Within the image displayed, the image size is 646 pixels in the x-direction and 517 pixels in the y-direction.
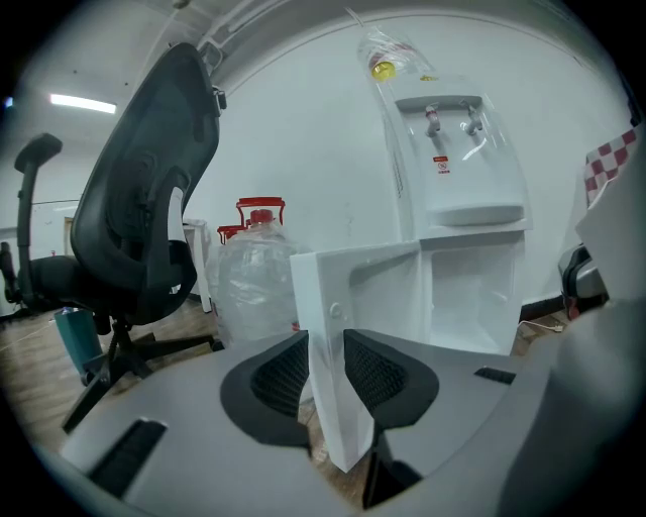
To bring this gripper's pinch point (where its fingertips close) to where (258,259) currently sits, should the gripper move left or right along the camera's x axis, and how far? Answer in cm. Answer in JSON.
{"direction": "left", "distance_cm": 13.8}

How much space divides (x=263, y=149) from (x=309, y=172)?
1.322ft

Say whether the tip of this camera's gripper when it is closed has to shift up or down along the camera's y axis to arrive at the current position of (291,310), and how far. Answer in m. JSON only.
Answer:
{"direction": "down", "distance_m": 0.055}

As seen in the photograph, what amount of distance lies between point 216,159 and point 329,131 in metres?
1.05

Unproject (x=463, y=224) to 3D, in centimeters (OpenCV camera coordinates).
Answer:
(27.1, -6.7, 23.1)

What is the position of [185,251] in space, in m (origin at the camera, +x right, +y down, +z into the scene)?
(-0.402, -0.020, 0.350)

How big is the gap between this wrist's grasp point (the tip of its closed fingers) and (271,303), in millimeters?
212

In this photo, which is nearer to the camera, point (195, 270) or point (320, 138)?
point (195, 270)

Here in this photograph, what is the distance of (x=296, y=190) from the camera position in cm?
71.3

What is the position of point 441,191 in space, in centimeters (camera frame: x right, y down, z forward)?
(25.5, -14.7, 26.8)

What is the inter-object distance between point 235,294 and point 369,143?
73.3cm

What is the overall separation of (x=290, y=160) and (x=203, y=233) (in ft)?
2.93

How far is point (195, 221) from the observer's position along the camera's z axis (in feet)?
3.12

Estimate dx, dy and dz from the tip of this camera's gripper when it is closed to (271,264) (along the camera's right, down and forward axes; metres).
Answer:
(-0.114, -0.043, 0.184)

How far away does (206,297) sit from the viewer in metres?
1.06

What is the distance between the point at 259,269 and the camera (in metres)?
0.28

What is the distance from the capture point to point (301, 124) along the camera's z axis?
2.186 feet

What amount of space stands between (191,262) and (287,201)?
52.0 centimetres

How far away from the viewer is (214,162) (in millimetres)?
1013

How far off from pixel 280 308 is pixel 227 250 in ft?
0.58

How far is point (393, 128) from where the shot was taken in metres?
0.27

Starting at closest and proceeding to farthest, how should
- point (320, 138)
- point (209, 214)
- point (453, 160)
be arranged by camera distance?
point (453, 160), point (320, 138), point (209, 214)

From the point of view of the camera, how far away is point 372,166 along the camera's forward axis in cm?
56.0

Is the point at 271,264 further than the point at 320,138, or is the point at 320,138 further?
the point at 320,138

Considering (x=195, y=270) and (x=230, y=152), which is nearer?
(x=195, y=270)

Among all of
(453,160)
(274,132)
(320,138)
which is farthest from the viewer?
(274,132)

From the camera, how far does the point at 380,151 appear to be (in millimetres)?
539
